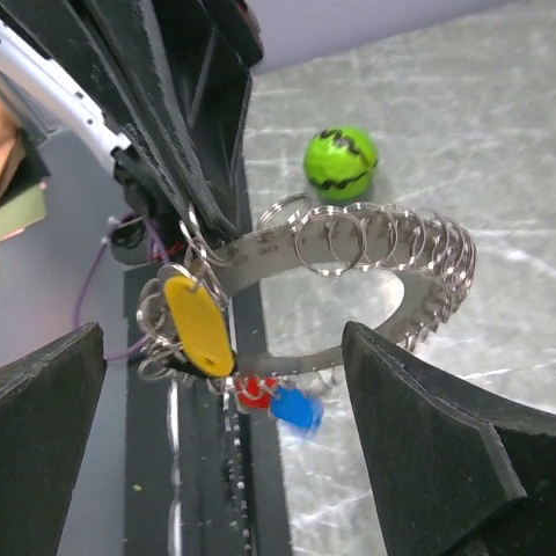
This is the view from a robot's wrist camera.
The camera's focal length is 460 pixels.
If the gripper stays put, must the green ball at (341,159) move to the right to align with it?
No
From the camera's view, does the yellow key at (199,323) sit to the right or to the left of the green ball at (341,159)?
left
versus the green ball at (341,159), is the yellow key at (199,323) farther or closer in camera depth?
closer
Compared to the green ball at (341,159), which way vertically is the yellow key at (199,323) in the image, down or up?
down
